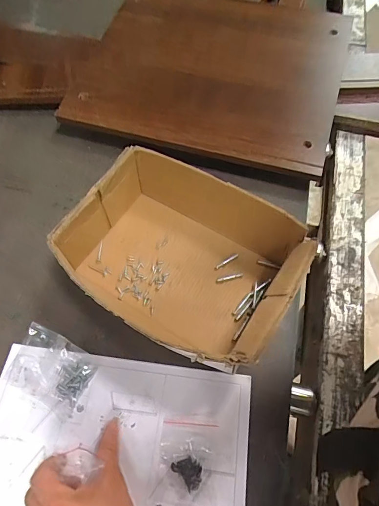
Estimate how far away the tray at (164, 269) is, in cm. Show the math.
Edges: (63, 217), (277, 329)
True size ≈ 28.4 cm
Size in pixels = √((277 − 63)² + (329 − 217)²) = 242 px
Focal length ≈ 360 px
Distance = focal length × true size ÷ size in pixels = 360 × 28.4 ÷ 242 = 42.2 cm
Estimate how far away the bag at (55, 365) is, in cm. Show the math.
Edges: (15, 355), (82, 394)
True size ≈ 8.7 cm
Size in pixels = √((82 − 15)² + (394 − 355)²) = 78 px
Distance = focal length × true size ÷ size in pixels = 360 × 8.7 ÷ 78 = 40.2 cm
